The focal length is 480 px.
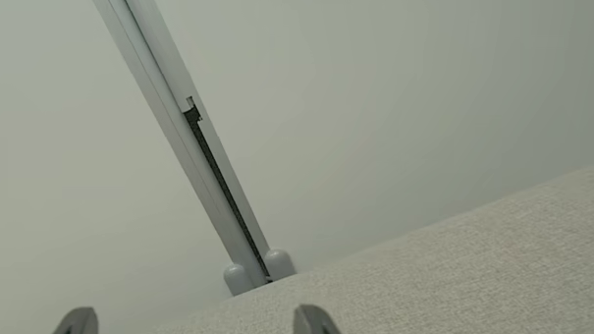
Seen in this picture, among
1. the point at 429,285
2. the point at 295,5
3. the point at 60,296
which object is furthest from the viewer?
the point at 60,296

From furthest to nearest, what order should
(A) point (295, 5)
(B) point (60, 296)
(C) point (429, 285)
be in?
1. (B) point (60, 296)
2. (A) point (295, 5)
3. (C) point (429, 285)

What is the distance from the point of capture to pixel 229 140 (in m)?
0.695

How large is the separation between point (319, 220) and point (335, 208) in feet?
0.094

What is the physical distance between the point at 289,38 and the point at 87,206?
37.7cm

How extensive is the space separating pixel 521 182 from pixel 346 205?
0.768 ft

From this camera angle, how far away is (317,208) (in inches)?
29.07

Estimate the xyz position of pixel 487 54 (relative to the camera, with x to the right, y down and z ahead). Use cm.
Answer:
(22.9, -13.5, 69.0)

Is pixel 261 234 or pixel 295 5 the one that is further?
pixel 261 234

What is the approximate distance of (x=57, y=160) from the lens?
26.64 inches

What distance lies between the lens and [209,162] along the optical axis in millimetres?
718

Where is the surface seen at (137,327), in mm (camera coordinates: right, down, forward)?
(-267, 273, 773)

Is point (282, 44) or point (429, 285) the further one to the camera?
point (282, 44)

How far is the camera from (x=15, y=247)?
70.8 cm

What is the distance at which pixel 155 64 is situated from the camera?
658mm

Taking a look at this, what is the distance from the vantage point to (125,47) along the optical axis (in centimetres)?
64.3

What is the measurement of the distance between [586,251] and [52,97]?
62.4cm

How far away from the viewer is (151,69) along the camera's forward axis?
0.657 meters

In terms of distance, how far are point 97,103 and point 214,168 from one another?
0.191 meters

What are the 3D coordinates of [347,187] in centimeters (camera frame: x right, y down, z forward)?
(6.8, 3.1, 73.1)

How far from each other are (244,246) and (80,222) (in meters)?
0.263

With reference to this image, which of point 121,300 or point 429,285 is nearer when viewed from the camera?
point 429,285

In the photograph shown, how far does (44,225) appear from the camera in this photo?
2.308ft
